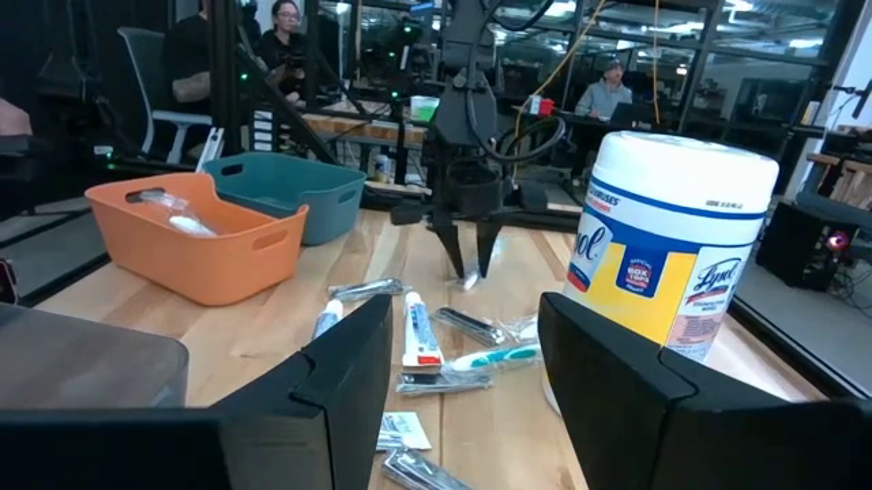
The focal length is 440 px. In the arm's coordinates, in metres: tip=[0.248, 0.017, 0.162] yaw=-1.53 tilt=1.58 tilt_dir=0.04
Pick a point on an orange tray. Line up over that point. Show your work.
Orange tray: at (220, 270)
Spot straight below the gripper: below the picture
Offset right in the picture ≈ -0.198 m
Offset up in the picture ≈ 0.273 m
Picture right, in the arm's axes = (cos(yaw), sin(yaw)) = (cos(-1.53), sin(-1.53)) = (0.041, -0.999)
Picture up, in the arm's axes = (-sin(yaw), cos(yaw)) = (0.999, 0.041)
Move = offset right × picture right + offset up × picture up = -0.198 × (0.041, -0.999) + 0.273 × (0.999, 0.041) = (0.265, 0.209) m
New position = tip + move = (0.248, 0.017) + (0.265, 0.209) = (0.513, 0.226) m
Distance to move = √(0.265² + 0.209²) = 0.337 m
Already lined up (within 0.02 m)? 0.337 ≥ 0.02, so no
